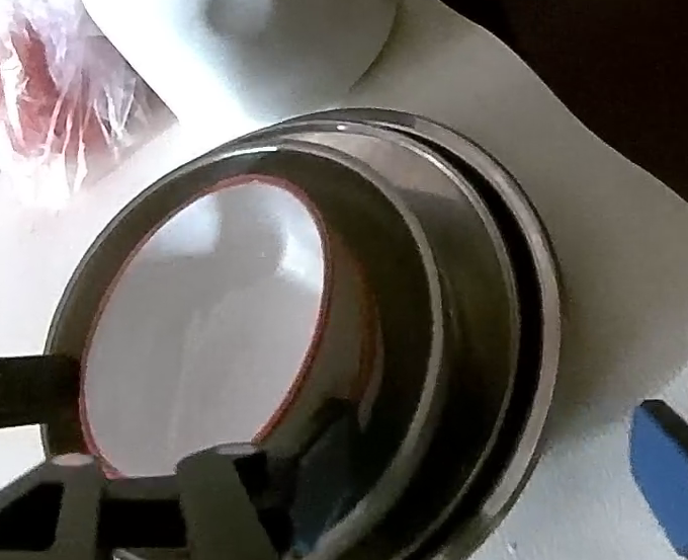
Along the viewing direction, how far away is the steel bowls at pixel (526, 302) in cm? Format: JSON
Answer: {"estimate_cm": 19.4}
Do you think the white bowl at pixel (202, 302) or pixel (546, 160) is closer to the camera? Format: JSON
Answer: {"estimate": "white bowl at pixel (202, 302)"}
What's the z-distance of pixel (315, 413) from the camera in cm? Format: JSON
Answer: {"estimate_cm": 14.7}
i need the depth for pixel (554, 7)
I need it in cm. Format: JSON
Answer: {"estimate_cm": 31.6}
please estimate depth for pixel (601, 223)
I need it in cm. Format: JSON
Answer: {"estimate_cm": 22.4}
